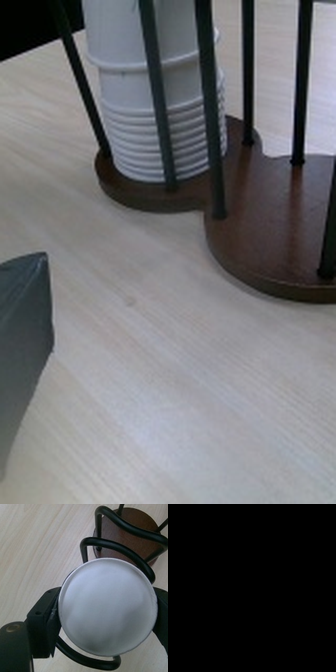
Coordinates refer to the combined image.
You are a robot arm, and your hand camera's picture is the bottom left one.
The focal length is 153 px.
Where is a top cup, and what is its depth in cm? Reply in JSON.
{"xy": [106, 619], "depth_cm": 8.3}
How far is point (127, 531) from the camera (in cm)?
11.6
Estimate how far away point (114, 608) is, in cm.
8.3
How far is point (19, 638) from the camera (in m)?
0.060
